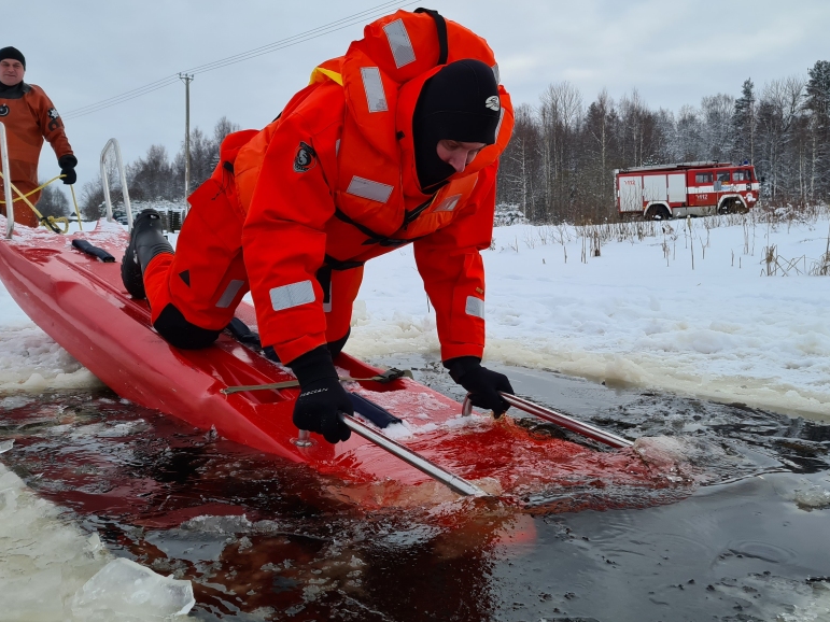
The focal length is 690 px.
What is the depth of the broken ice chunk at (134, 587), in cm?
142.4
